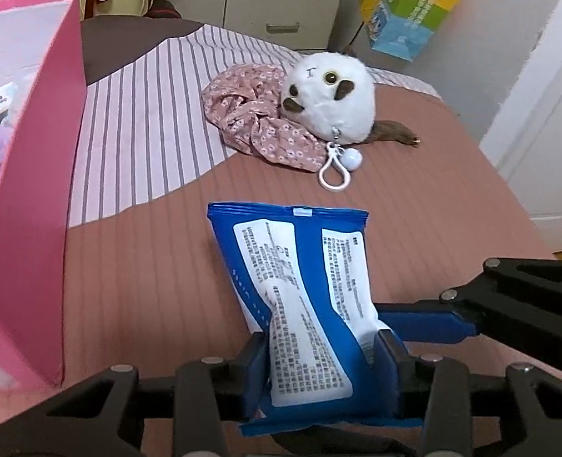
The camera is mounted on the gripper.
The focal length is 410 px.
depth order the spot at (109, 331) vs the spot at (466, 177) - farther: The spot at (466, 177)
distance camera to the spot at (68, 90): 0.27 metres
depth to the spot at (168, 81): 0.37 metres
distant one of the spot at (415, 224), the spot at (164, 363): The spot at (415, 224)
